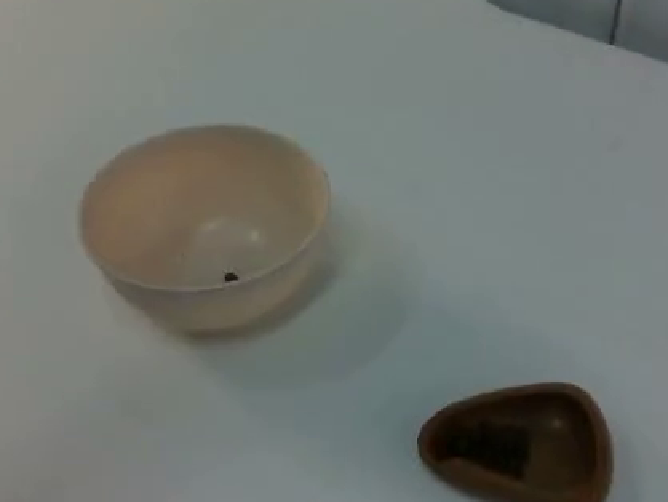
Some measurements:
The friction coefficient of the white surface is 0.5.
Query: Estimate the camera's range to the cup at (518, 448). [centimeters]
Result: It's roughly 50.2 centimeters from the lens.
Query: Kindly provide the distance between point (397, 139) and point (405, 470). [centimeters]
Result: About 28.3 centimeters apart.
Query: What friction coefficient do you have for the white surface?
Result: The white surface has a friction coefficient of 0.5.
Query: In the actual world, the bowl at (206, 221) is how far from the cup at (518, 448)? [centimeters]
Result: ~25.1 centimeters
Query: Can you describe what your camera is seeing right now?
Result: A pale round bowl with a small dark speck on it and a small brown dish holding something dark sit on a white surface.
Query: Tell me the distance between the camera and the bowl at (206, 221). [centimeters]
Result: Roughly 63.1 centimeters.
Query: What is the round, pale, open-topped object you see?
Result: A bowl
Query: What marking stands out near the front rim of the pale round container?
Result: A small dark speck
